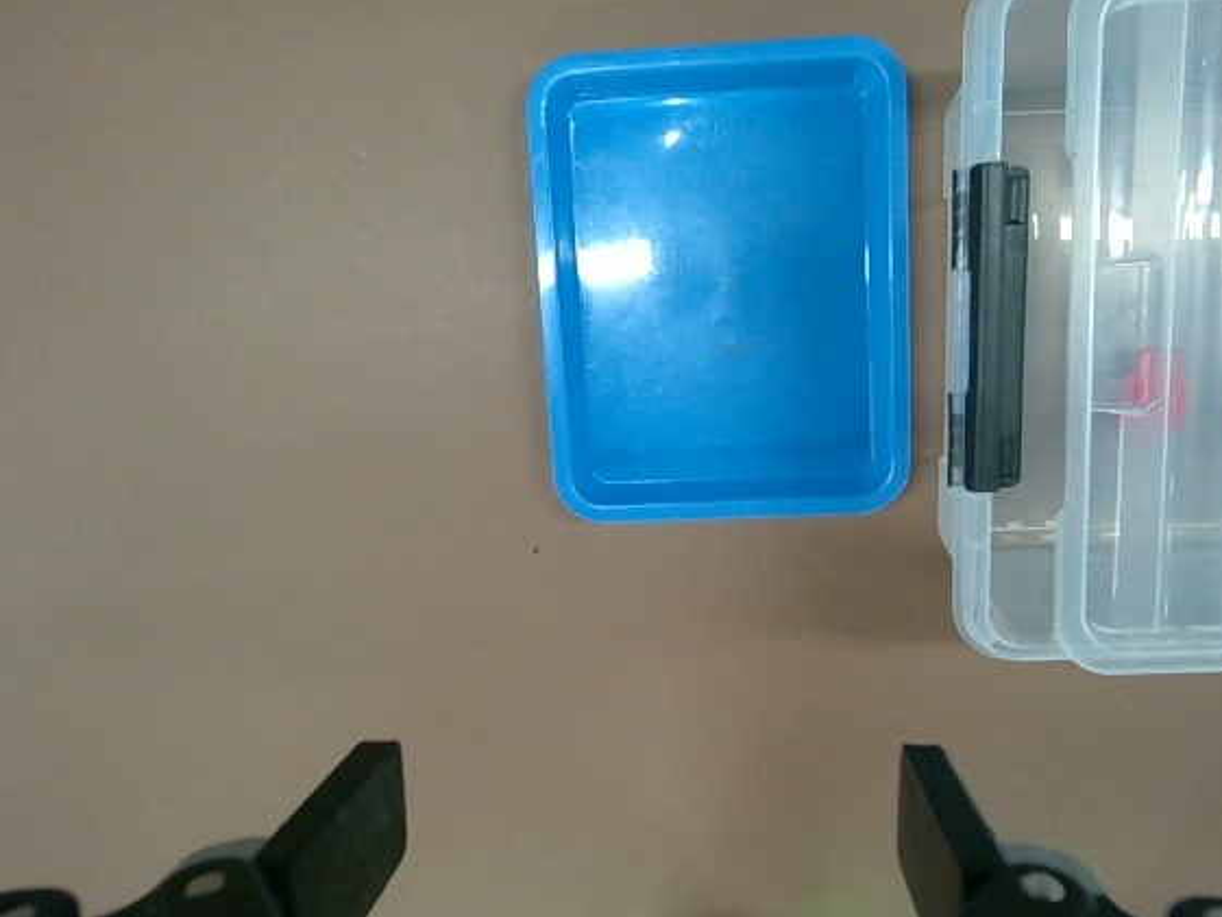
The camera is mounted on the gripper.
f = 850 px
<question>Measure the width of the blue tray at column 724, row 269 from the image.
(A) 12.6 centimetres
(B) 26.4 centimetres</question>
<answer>B</answer>
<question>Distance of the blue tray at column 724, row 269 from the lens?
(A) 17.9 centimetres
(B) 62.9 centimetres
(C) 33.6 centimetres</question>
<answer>B</answer>
